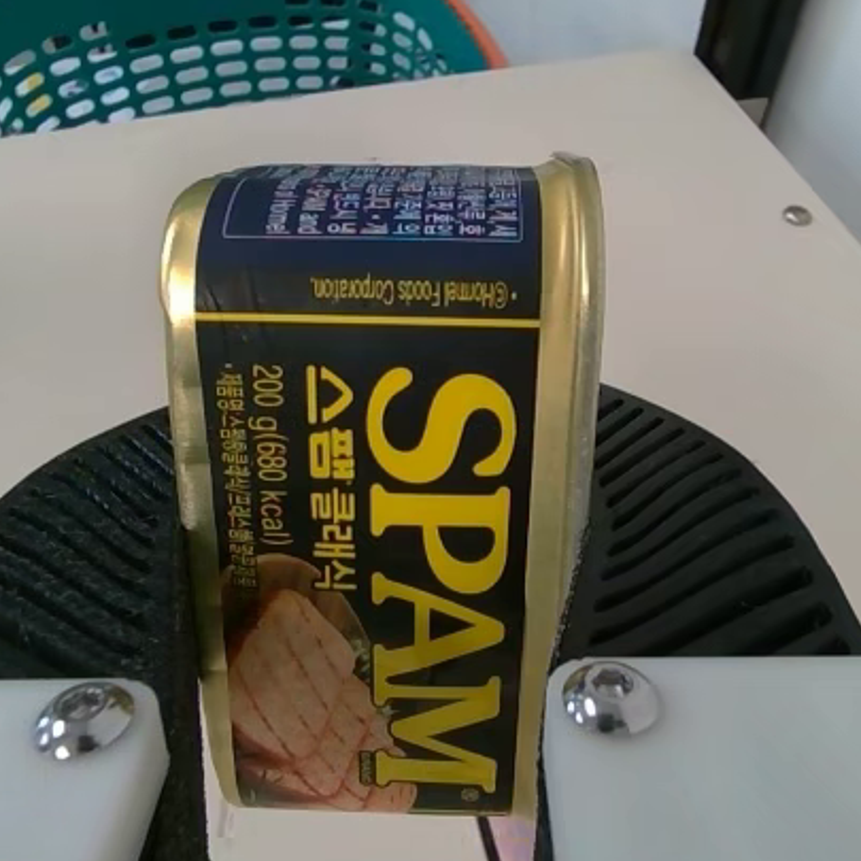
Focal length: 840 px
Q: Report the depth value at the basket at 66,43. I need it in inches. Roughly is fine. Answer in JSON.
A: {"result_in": 24}
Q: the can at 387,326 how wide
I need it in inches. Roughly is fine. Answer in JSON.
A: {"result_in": 2}
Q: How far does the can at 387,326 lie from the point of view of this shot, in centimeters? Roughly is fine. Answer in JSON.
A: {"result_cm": 9}
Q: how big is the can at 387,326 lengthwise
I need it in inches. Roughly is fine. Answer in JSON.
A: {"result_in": 3}
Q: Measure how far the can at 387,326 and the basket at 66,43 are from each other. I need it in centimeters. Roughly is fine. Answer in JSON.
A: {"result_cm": 66}
